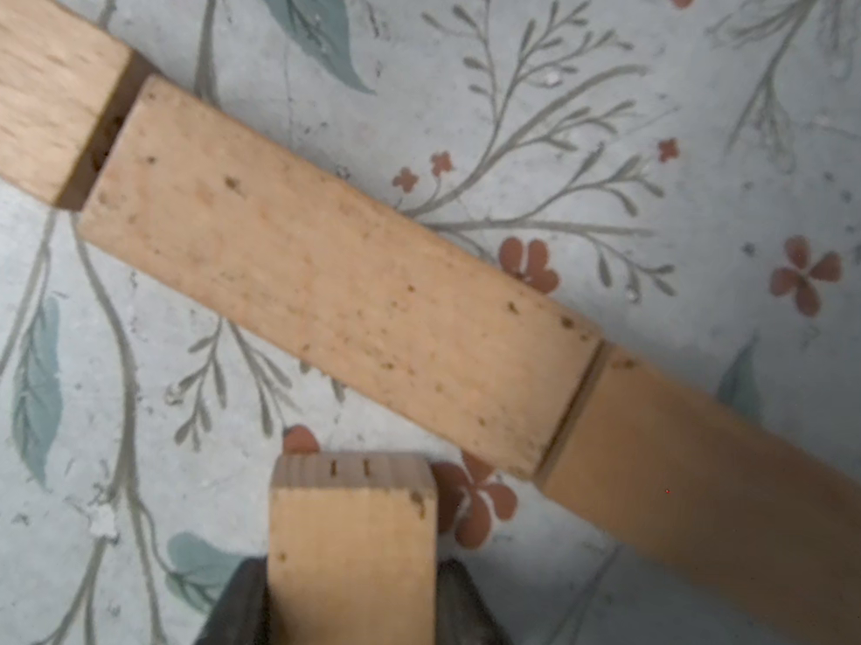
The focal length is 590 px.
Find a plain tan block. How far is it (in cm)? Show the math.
Position in the image: (690, 482)
Edge pixels: (743, 608), (824, 464)
Span in the image = √((824 − 743)² + (608 − 464)²) = 165 px
Real span ≈ 2.4 cm
Depth = focal length × real span ÷ span in the image = 590 × 2.4 ÷ 165 = 8.6 cm
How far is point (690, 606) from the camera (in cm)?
10.2
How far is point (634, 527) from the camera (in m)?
0.089
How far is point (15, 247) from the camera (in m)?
0.098
